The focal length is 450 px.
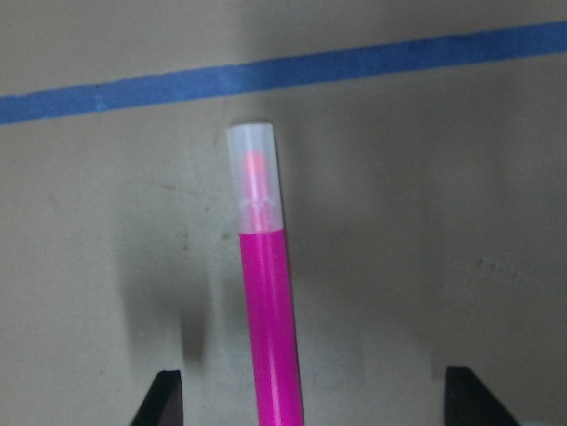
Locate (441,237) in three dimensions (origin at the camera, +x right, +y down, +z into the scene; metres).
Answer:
(0.056, 0.009, 0.161)

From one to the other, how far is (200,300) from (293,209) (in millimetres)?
47

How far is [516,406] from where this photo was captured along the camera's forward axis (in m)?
0.165

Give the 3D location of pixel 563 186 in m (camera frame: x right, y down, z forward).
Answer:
(0.097, -0.009, 0.158)

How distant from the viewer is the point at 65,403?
0.169 meters

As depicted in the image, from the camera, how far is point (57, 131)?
160 millimetres

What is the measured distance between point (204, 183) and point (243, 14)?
0.195 feet

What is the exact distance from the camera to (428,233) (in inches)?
6.32

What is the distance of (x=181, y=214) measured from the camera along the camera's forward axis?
162 mm

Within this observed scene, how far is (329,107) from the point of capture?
0.517 ft

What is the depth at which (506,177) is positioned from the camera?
0.158m

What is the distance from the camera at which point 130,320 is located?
16.6 centimetres

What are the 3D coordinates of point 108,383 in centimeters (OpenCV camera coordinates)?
(-6.6, 6.4, 16.8)

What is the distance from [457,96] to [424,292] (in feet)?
0.227

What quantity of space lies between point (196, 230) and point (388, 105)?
80 mm

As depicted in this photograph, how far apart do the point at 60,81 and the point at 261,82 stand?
0.071 meters

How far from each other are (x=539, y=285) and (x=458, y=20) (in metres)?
0.096

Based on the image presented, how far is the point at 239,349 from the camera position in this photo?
0.166 metres
